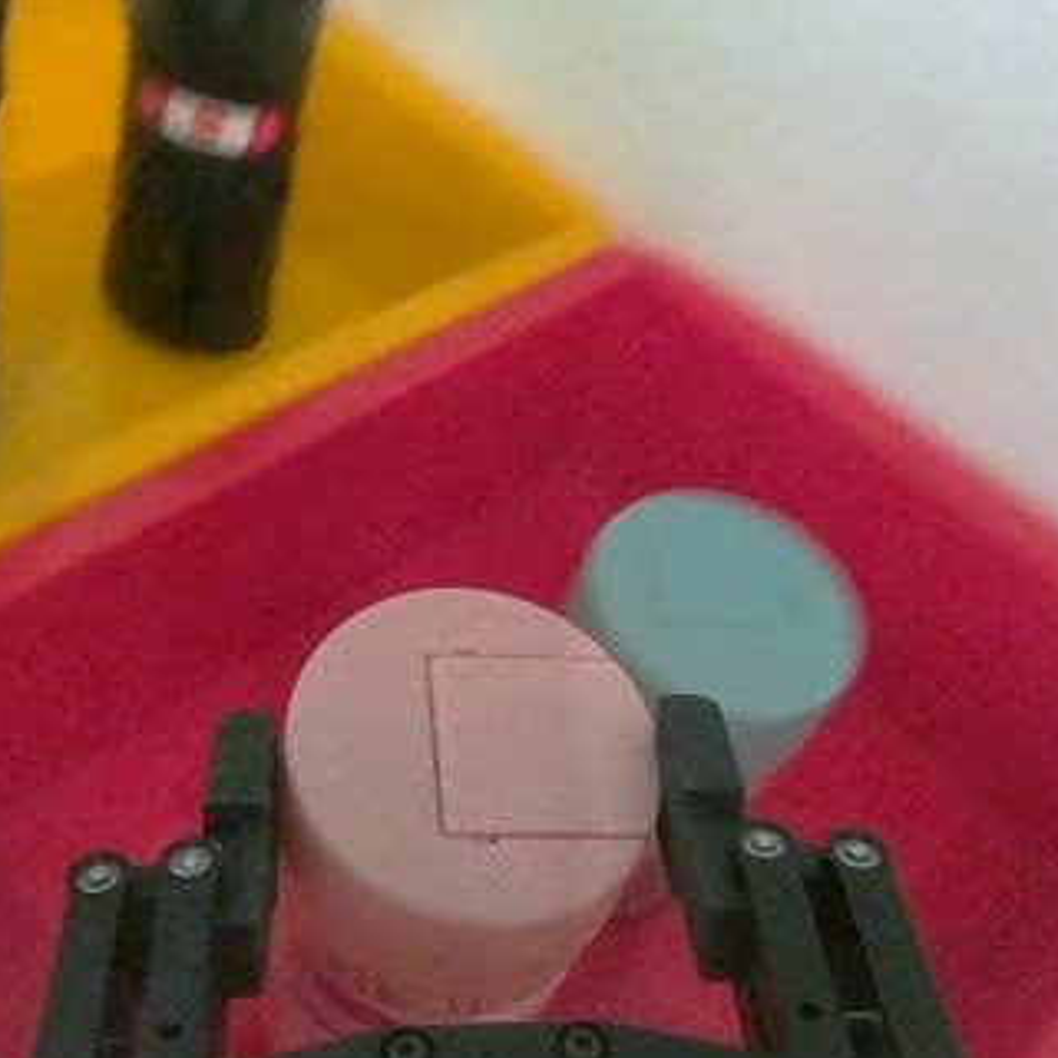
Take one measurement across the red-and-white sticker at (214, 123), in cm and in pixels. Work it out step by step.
Real size ~ 3.5 cm
Opposite edges: (135, 103), (282, 141)
Size in pixels = sqrt((282 - 135)**2 + (141 - 103)**2) = 152 px
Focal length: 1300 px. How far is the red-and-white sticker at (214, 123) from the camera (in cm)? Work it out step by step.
Depth = focal length * real size / size in pixels = 1300 * 3.5 / 152 = 29.9 cm
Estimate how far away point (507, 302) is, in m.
0.294
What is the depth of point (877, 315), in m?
0.298
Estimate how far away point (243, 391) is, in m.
0.257
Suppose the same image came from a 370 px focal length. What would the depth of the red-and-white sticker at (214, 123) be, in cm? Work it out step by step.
Depth = focal length * real size / size in pixels = 370 * 3.5 / 152 = 8.5 cm
